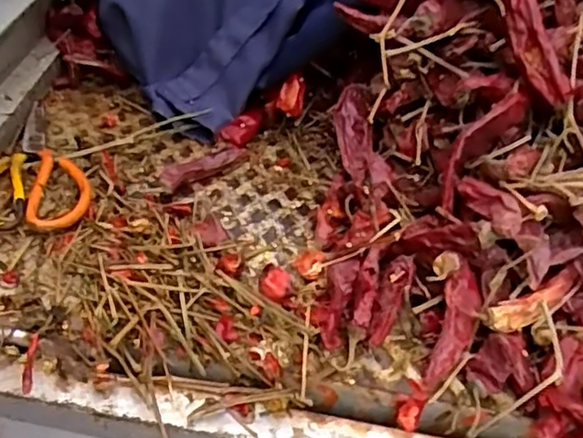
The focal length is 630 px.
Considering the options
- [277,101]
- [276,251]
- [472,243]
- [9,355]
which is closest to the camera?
[9,355]

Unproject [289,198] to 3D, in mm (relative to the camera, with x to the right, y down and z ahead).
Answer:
(-4, -17, 577)

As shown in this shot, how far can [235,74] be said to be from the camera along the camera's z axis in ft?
2.194

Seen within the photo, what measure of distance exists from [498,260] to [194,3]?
503 mm

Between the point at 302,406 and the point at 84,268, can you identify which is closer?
the point at 302,406

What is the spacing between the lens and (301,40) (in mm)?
667

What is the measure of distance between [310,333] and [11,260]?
23.7 centimetres

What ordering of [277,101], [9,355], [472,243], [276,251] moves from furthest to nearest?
[277,101], [276,251], [472,243], [9,355]

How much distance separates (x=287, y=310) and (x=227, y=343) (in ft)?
0.176

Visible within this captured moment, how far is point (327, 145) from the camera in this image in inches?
25.42

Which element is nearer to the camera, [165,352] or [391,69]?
[165,352]

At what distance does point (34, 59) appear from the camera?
67.6cm

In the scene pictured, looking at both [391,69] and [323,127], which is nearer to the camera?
[391,69]

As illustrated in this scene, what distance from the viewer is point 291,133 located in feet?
2.214

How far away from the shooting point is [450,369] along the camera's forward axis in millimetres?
437

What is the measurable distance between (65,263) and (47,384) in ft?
0.338

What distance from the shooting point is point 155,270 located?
458mm

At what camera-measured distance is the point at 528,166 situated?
48.2cm

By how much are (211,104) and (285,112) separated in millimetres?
79

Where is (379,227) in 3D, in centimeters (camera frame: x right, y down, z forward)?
(6.8, 0.8, 52.7)

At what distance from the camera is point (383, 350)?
0.456 meters

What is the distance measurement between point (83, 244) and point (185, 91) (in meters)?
0.262

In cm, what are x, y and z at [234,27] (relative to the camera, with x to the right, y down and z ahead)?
(-6.3, -20.3, 68.7)
